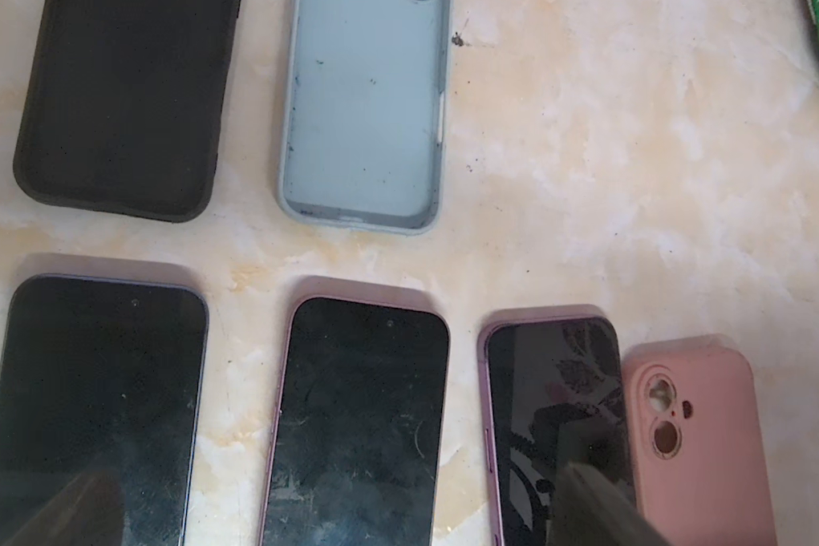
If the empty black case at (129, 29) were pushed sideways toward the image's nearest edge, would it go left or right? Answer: Left
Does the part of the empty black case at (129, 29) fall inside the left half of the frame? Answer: Yes
